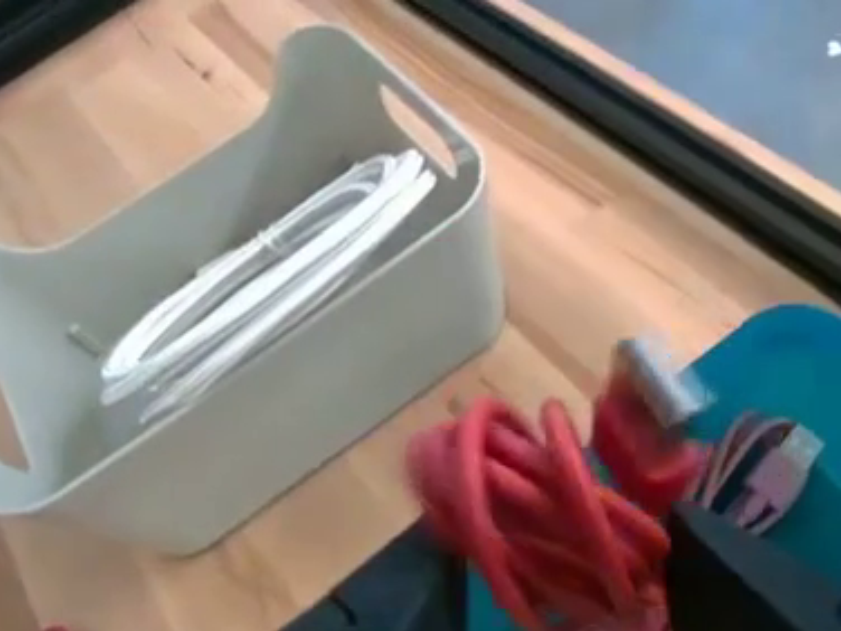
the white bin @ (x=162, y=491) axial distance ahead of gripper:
11.8 cm
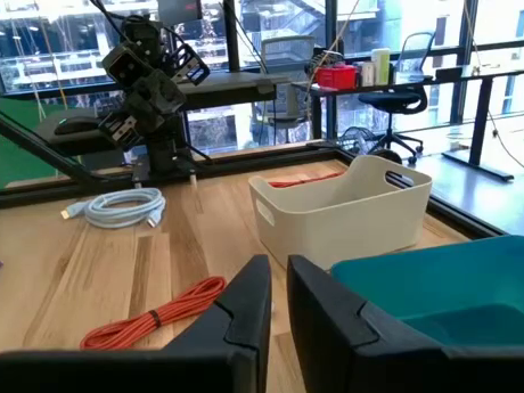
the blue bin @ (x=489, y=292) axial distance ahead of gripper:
18.7 cm
